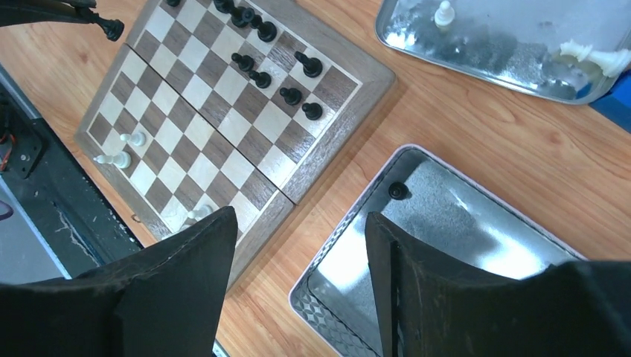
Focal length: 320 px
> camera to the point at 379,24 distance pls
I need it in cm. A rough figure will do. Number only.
29
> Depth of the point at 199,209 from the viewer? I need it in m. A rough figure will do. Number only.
0.33
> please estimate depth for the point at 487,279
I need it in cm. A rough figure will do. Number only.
6
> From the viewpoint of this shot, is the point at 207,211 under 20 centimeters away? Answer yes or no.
No.
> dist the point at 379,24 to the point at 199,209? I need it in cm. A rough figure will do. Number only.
25
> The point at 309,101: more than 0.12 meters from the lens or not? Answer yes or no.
Yes.
